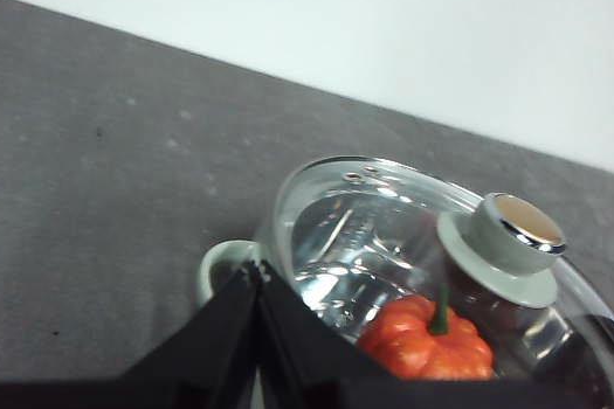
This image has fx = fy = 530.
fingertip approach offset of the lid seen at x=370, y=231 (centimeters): 23.6
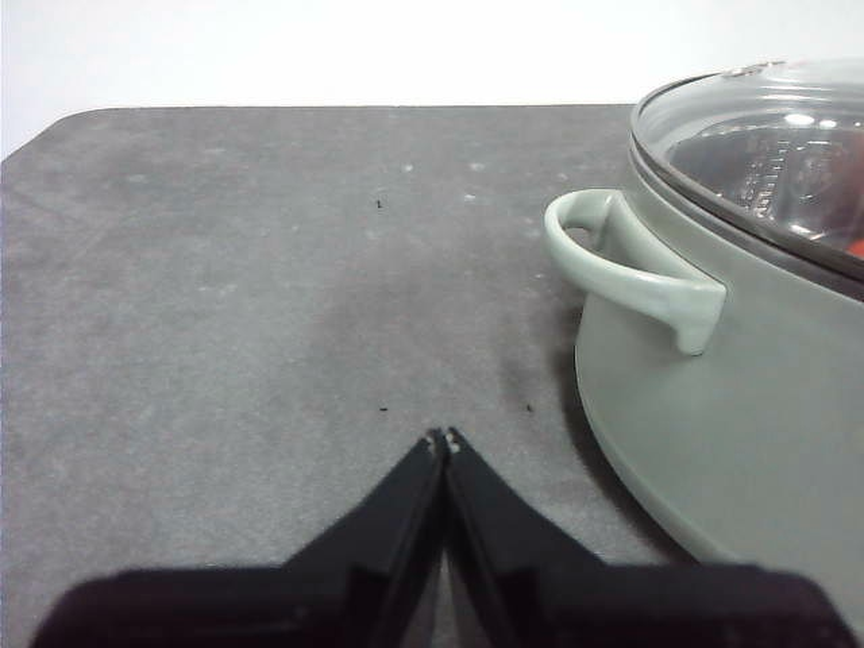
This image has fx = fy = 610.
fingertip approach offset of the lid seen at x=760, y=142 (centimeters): 18.7
